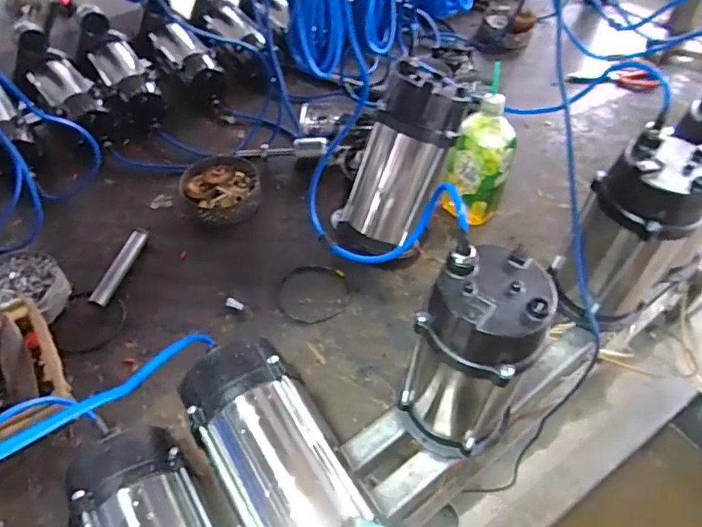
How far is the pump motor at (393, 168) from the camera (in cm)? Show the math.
Endpoints: (437, 72), (361, 251)
Real size: about 28.4 cm
Size in the image = sqrt((437 - 361)^2 + (251 - 72)^2) = 194 px
Focal length: about 530 px
Distance = focal length * real size / size in the image = 530 * 28.4 / 194 = 77.6 cm
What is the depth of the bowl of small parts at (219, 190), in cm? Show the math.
Endpoints: (179, 190), (260, 190)
Real size: about 14.3 cm
Size in the image = 260 - 179 = 81 px
Distance = focal length * real size / size in the image = 530 * 14.3 / 81 = 93.6 cm
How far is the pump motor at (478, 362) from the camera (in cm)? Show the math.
Endpoints: (522, 249), (428, 437)
Real size: about 23.5 cm
Size in the image = sqrt((522 - 428)^2 + (437 - 249)^2) = 210 px
Distance = focal length * real size / size in the image = 530 * 23.5 / 210 = 59.3 cm
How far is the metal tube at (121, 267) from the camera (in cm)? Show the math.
Endpoints: (145, 230), (95, 304)
Real size: about 14.0 cm
Size in the image = sqrt((145 - 95)^2 + (304 - 230)^2) = 89 px
Distance = focal length * real size / size in the image = 530 * 14.0 / 89 = 83.4 cm
